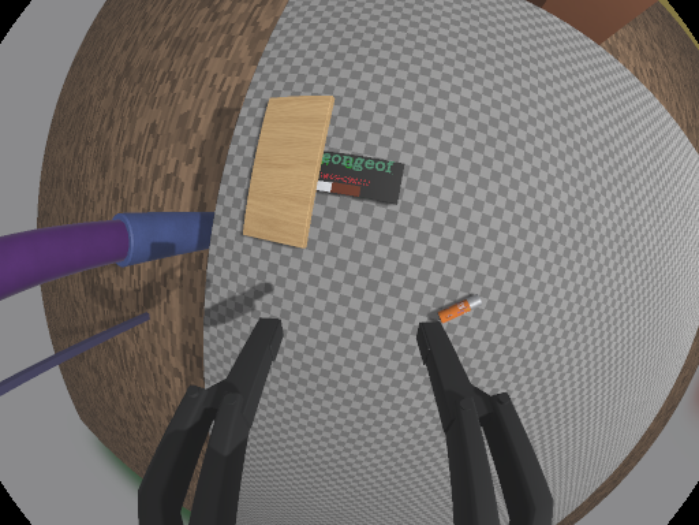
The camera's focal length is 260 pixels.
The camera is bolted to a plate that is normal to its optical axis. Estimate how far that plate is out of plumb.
78°
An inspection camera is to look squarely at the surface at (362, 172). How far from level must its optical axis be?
90°
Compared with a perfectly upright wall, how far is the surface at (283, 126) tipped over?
82°
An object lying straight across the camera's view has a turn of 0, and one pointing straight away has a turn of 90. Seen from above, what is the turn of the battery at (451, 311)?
26°
